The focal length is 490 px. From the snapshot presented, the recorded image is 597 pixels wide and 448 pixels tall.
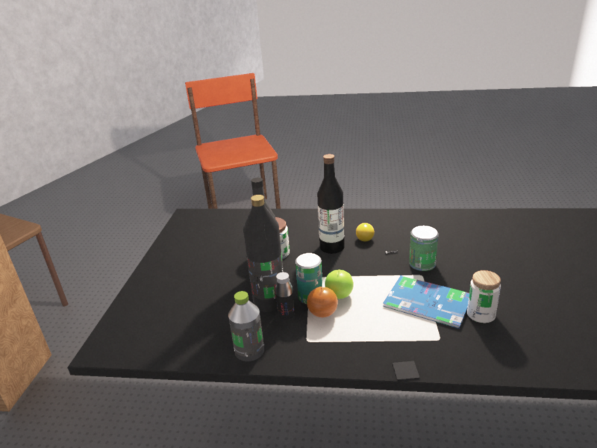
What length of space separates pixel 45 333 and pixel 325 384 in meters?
1.788

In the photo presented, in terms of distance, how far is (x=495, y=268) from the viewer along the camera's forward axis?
4.543 ft

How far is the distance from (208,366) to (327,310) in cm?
31.2

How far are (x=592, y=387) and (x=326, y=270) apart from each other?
69.6 cm

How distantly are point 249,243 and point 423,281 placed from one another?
490mm

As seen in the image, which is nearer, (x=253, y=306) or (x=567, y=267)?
(x=253, y=306)

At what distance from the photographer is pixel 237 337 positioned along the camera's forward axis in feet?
3.635

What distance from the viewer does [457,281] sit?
1346 millimetres

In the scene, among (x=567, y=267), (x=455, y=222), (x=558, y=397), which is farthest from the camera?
(x=455, y=222)

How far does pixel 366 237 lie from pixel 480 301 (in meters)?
0.442

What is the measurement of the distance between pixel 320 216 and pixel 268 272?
30.7cm

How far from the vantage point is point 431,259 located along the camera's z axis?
4.503ft

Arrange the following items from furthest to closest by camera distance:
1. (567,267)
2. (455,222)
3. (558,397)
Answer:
(455,222) → (567,267) → (558,397)

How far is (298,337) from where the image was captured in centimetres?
119.7

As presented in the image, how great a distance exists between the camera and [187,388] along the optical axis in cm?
199.7

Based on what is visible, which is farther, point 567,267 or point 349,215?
point 349,215

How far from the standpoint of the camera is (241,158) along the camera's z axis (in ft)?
9.400

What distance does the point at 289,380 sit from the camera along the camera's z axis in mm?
1096

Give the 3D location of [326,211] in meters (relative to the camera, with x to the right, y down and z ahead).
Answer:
(0.081, -0.036, 1.432)

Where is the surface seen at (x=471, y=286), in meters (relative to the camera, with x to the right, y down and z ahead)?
(0.411, 0.148, 1.178)

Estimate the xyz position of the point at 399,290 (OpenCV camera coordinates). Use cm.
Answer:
(26.7, 17.7, 130.9)

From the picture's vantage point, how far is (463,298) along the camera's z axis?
4.152 feet
